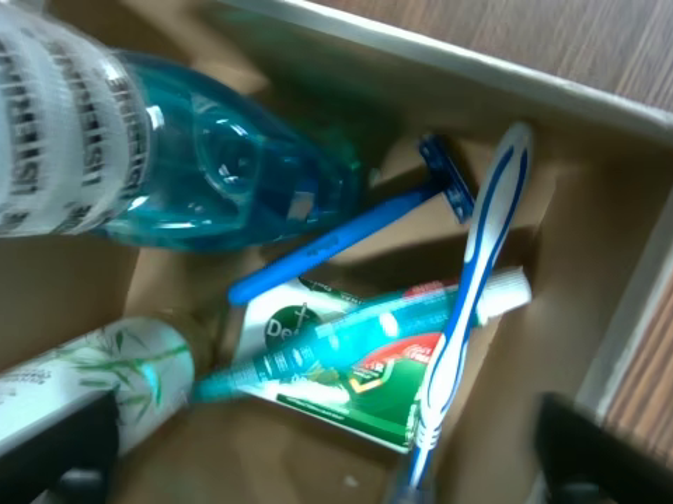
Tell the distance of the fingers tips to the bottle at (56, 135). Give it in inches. 2.8
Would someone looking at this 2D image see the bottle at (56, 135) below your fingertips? no
